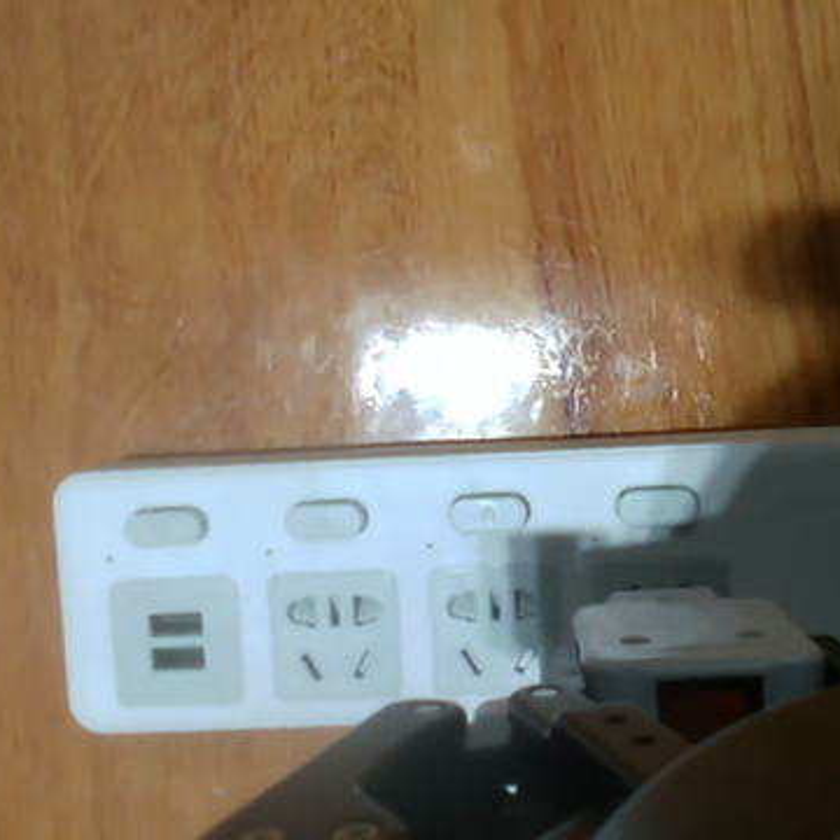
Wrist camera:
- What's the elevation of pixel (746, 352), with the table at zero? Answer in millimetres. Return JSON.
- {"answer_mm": 0}
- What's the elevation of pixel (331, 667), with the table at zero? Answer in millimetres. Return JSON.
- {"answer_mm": 33}
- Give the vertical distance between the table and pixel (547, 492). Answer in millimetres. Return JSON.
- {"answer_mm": 34}
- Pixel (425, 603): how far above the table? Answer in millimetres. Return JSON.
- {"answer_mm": 33}
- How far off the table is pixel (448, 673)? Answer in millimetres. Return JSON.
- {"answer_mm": 33}
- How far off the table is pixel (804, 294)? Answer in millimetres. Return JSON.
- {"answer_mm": 0}
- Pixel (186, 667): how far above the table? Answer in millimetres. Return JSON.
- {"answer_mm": 34}
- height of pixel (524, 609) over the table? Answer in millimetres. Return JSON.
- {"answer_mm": 33}
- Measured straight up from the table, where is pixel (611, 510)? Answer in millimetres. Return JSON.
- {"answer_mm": 33}
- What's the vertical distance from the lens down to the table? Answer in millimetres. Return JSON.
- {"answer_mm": 295}
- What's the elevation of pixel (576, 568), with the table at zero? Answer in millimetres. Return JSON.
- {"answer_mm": 33}
